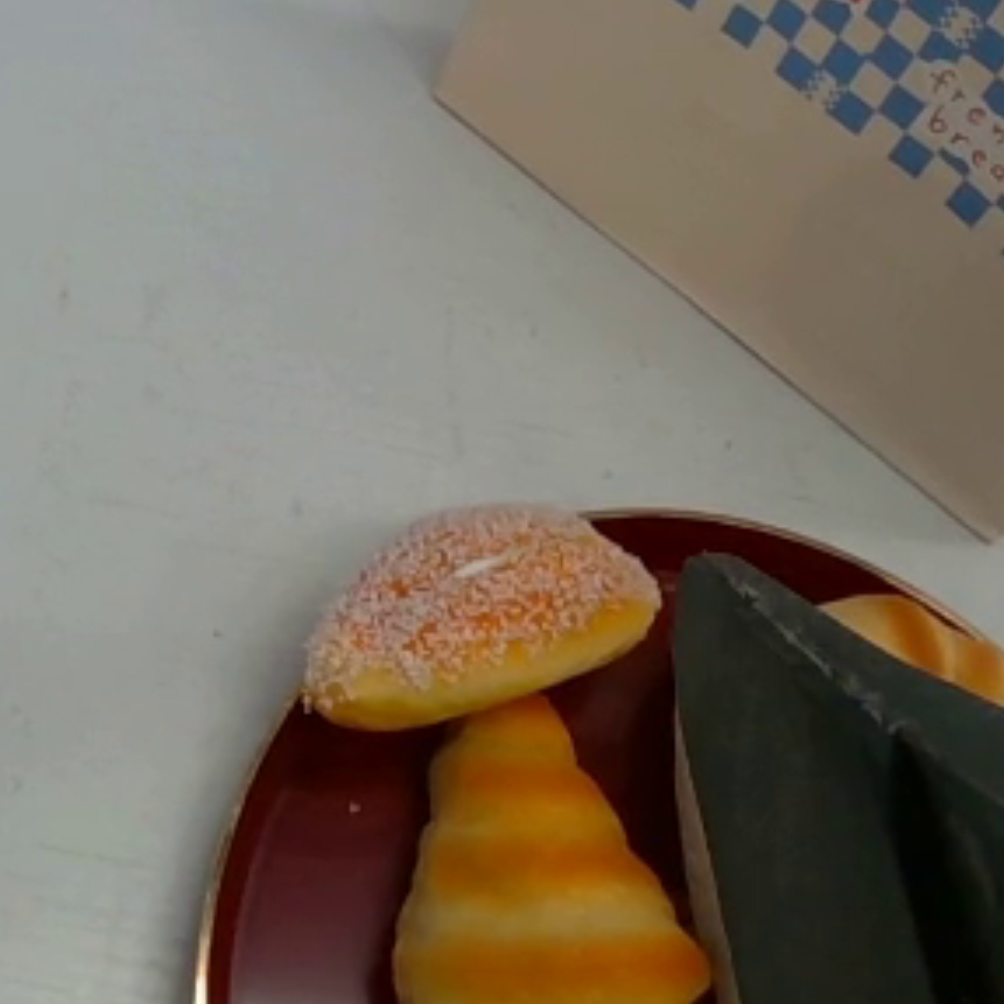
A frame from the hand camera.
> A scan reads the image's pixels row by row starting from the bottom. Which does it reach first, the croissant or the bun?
The croissant.
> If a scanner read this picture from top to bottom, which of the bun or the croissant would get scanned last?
The croissant.
